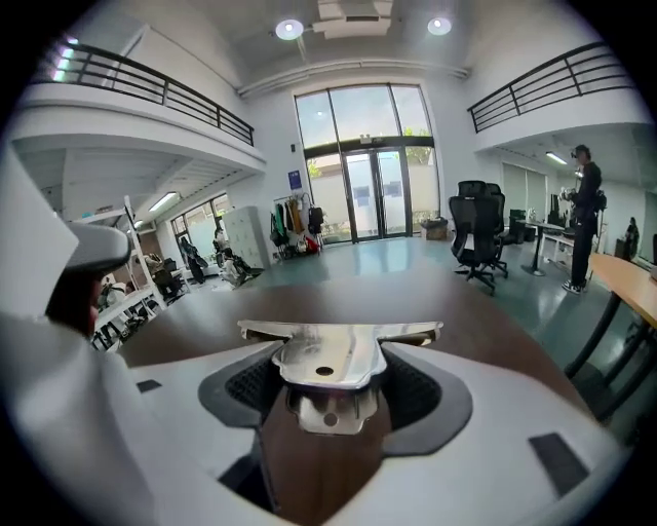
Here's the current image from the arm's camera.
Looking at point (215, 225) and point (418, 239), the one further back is point (215, 225).
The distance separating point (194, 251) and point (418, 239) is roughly six hundred sixty-five centimetres.
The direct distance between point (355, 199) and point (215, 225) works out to four hundred sixty centimetres.
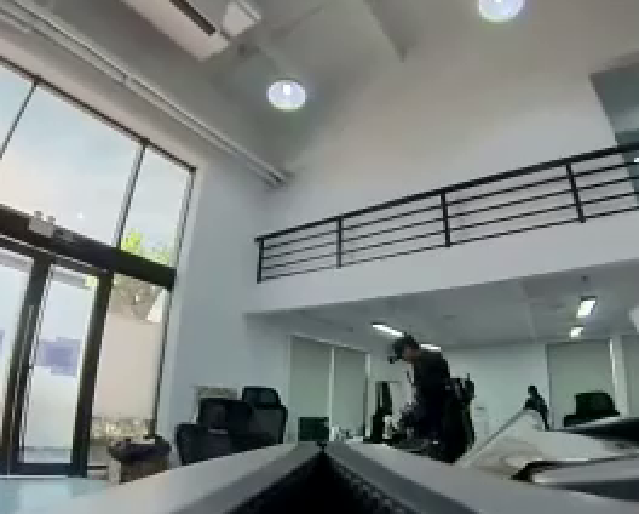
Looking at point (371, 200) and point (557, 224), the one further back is point (371, 200).
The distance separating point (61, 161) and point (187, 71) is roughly two hundred forty centimetres.
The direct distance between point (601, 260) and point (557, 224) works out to sixty-two centimetres.
